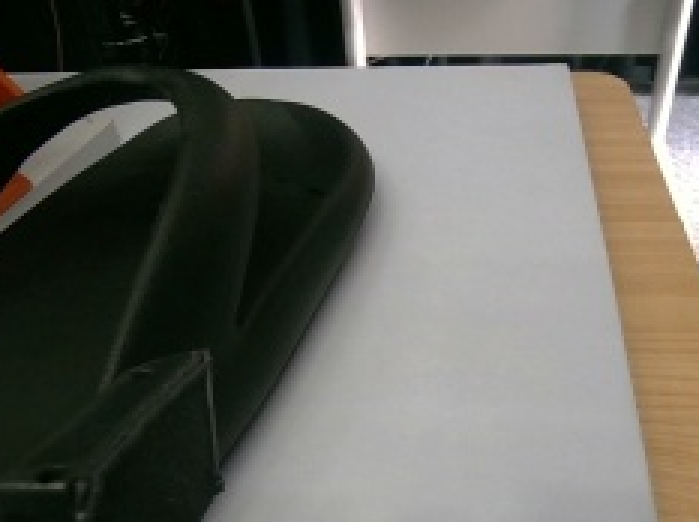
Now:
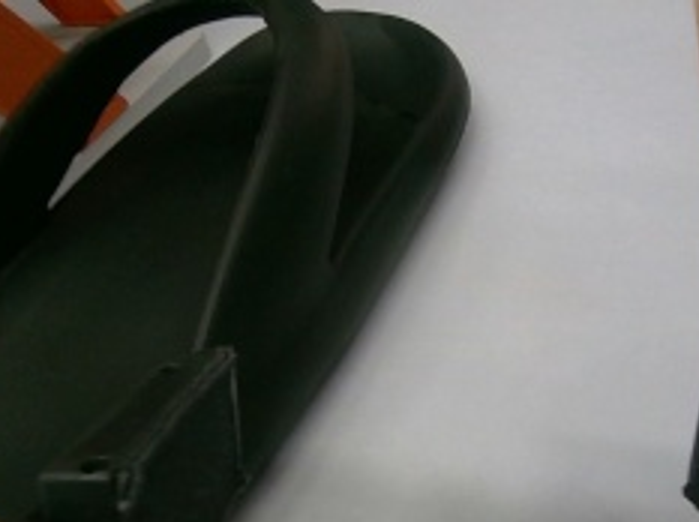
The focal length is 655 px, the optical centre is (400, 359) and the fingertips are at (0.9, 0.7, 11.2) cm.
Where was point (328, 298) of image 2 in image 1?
[237, 362]
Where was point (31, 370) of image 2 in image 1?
out of view
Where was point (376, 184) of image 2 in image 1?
[284, 253]
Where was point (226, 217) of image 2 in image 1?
[131, 288]
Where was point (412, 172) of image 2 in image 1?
[319, 243]
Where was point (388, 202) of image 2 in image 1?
[296, 270]
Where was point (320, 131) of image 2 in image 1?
[226, 200]
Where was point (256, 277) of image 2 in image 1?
[160, 340]
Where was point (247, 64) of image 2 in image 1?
[154, 146]
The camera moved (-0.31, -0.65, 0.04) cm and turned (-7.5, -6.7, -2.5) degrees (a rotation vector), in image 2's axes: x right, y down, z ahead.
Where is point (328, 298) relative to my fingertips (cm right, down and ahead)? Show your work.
Same point in image 1: (237, 362)
Lens distortion: small
Corrected for the turn = (237, 362) rotated by (7.5, 6.7, 2.5) degrees = (317, 271)
Parallax in y = 271 - 298 = -27 px
Pixels from centre = 271 - 359 = -88 px
Depth = (focal length · move down - pixels from centre · move ahead) / parallax = (655 · (-0.65) - (-88) · 0.04) / (-27) = (-425.75 - (-3.52)) / (-27) = -422.23 / (-27) = 15.6 cm
Right of the camera = (x - centre x) · depth / focal length = (328 - 400) · 15.6 / 655 = -1.7 cm
Down from the camera = (y - centre y) · depth / focal length = (298 - 359) · 15.6 / 655 = -1.5 cm
Offset = (right, down, depth) - fingertips = (-1.7, -1.5, 15.6) - (0.9, 0.7, 11.2) = (-2.6, -2.2, 4.4) cm
Between the fingers? no
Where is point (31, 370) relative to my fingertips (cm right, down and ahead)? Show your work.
Same point in image 1: out of view, so can't triangulate
Depth by eye ≈ 15.3 cm
Right of the camera = (x - centre x) · depth / focal length = (31 - 400) · 15.3 / 655 = -8.6 cm
Down from the camera = (y - centre y) · depth / focal length = (370 - 359) · 15.3 / 655 = 0.3 cm
Offset = (right, down, depth) - fingertips = (-8.6, 0.3, 15.3) - (0.9, 0.7, 11.2) = (-9.5, -0.4, 4.1) cm
Between the fingers? no
